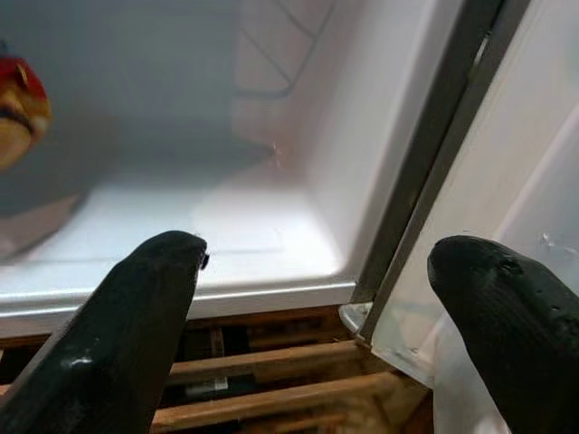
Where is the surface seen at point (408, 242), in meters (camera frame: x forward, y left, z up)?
(0.211, -0.068, -0.018)

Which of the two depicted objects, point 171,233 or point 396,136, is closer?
point 171,233

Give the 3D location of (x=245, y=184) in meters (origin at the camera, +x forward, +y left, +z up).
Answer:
(0.351, 0.043, 0.026)

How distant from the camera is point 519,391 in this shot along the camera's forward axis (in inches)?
2.69

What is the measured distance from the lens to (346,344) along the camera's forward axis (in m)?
0.274

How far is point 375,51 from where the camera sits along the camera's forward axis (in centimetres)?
21.9

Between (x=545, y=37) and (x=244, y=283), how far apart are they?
209 millimetres

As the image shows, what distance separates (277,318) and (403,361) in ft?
0.305

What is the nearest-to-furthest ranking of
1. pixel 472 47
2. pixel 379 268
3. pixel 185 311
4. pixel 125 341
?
pixel 125 341 → pixel 185 311 → pixel 472 47 → pixel 379 268

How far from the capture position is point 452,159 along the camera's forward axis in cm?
17.8

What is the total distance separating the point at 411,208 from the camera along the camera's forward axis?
0.220m

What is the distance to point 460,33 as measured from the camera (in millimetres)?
172

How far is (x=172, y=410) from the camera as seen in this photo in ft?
0.709

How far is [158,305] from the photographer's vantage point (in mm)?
70

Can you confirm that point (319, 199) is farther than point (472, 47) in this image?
Yes

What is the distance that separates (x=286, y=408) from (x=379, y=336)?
0.255 feet

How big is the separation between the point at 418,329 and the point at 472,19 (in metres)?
0.174

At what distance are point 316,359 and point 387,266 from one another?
8.7cm

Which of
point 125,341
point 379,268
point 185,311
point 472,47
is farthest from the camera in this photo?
point 379,268

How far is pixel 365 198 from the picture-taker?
0.238 meters

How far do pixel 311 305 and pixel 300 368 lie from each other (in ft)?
0.149

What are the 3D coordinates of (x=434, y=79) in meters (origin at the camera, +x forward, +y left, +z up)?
(0.186, -0.073, 0.068)

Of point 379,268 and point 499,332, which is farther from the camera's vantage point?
point 379,268
